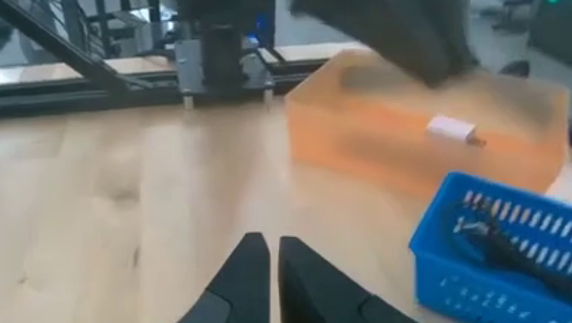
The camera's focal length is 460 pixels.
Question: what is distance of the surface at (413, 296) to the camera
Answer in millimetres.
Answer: 346 millimetres.

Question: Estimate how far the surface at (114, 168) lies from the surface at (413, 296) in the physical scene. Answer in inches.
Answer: 12.6 inches.

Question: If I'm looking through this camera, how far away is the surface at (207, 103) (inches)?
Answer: 24.2 inches.

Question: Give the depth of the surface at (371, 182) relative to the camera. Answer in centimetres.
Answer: 47.4 centimetres.

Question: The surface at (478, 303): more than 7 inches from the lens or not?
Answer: Yes.

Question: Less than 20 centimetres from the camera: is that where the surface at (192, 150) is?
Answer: No.

